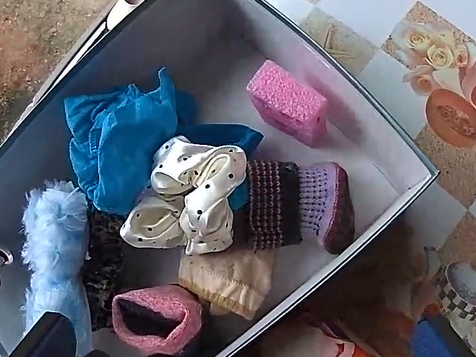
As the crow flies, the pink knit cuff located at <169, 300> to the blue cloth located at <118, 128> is 11.2 cm.
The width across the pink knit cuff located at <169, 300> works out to 4.4 cm.
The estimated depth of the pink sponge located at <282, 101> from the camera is 24.7 cm.
